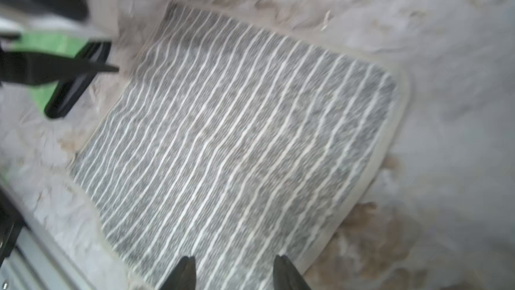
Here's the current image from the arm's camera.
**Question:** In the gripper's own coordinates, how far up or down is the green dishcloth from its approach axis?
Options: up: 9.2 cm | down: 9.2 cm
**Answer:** up: 9.2 cm

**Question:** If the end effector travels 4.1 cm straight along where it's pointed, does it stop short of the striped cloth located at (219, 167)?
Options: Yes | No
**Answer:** Yes

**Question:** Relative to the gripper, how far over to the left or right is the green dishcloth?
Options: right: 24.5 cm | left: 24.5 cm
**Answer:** left: 24.5 cm

